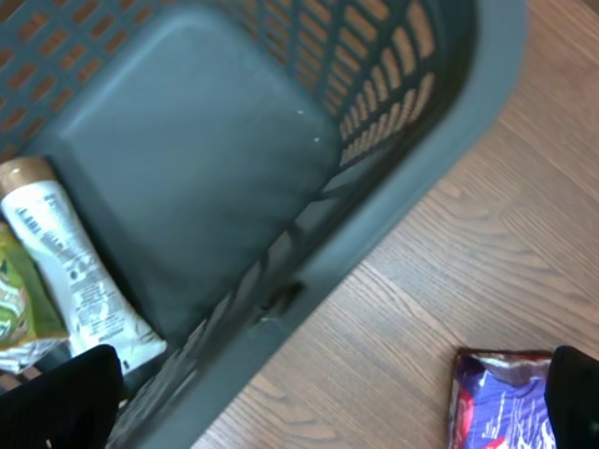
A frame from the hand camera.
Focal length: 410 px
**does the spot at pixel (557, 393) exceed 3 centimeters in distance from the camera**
yes

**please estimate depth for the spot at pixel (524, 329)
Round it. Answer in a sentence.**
The z-distance from the camera to the spot at pixel (524, 329) is 42 centimeters.

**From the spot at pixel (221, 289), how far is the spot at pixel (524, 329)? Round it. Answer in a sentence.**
Measured in 3D, the distance from the spot at pixel (221, 289) to the spot at pixel (524, 329) is 32 centimeters.

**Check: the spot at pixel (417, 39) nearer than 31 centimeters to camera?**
yes

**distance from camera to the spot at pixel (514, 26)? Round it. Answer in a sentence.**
The estimated depth of the spot at pixel (514, 26) from the camera is 14 centimeters.

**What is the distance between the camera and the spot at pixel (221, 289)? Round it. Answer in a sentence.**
In this image, the depth of the spot at pixel (221, 289) is roughly 39 centimeters.

